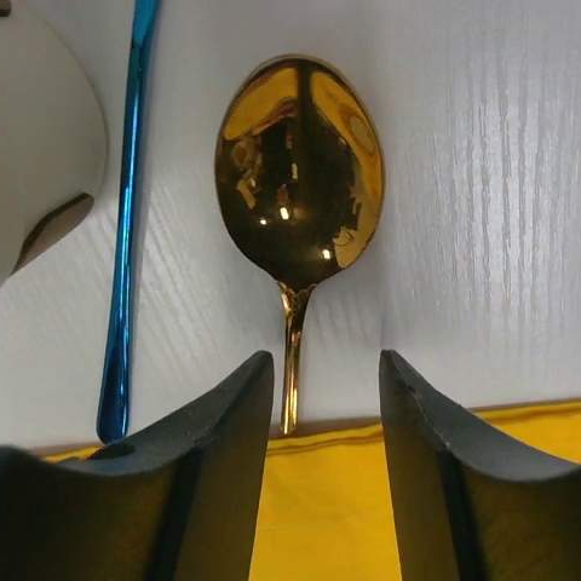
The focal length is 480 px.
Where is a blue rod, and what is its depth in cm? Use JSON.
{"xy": [125, 242], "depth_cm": 14.0}
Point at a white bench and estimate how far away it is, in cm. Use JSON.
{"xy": [554, 182], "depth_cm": 12.9}
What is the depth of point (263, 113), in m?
0.113
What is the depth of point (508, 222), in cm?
13.5
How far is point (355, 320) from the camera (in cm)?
15.2
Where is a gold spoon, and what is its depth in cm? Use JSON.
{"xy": [301, 170], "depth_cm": 11.6}
